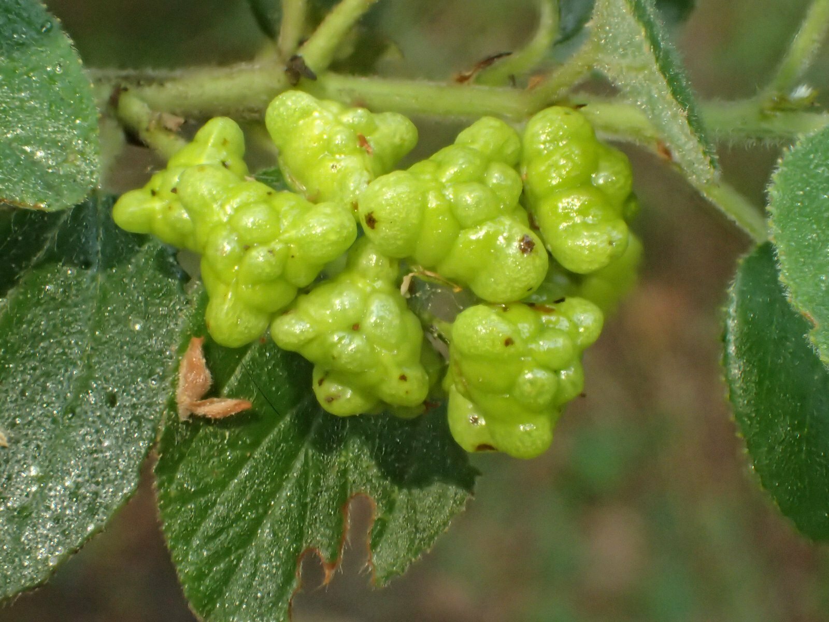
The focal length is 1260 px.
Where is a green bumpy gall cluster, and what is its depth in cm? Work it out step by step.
Position in the image: (400, 244)
Edge pixels: (118, 203), (619, 298)
Size in pixels = sqrt((619 - 118)^2 + (298 - 203)^2) = 510 px
True size: about 4.0 cm
Depth = focal length * true size / size in pixels = 1260 * 4.0 / 510 = 9.9 cm
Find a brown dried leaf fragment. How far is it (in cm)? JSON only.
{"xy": [200, 386], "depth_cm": 10.7}
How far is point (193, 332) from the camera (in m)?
0.107
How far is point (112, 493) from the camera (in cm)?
11.0
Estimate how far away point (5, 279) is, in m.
0.111
